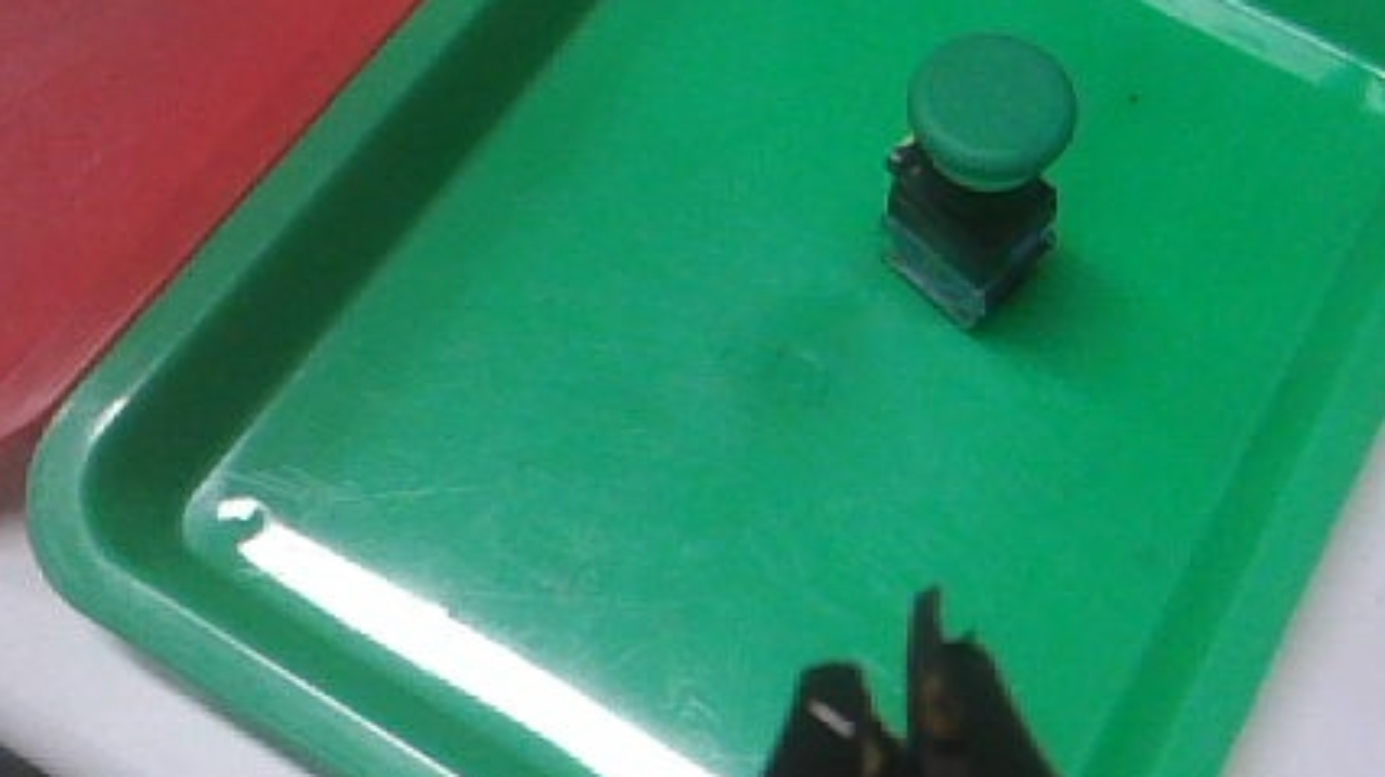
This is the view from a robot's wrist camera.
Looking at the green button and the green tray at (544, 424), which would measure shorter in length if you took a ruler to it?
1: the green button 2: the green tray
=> 1
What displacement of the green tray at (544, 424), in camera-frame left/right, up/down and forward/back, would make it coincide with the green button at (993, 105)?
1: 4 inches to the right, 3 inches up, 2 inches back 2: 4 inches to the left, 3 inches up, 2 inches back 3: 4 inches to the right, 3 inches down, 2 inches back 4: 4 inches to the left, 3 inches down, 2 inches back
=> 1
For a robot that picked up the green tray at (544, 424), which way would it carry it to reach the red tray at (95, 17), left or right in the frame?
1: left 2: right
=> 1
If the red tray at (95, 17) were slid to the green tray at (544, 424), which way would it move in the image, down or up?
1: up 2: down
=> 2
